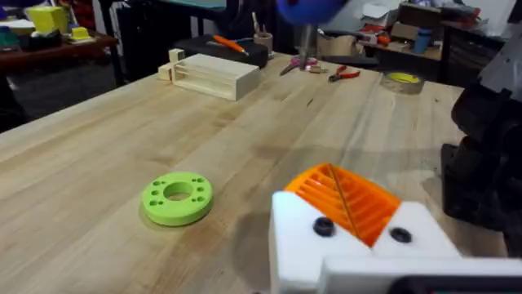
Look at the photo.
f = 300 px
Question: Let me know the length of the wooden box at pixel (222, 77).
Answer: around 213 mm

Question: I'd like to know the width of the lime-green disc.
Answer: roughly 86 mm

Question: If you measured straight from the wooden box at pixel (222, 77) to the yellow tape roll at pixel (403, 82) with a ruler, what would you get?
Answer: It's about 459 mm.

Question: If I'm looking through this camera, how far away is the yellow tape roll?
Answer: It's 759 mm away.

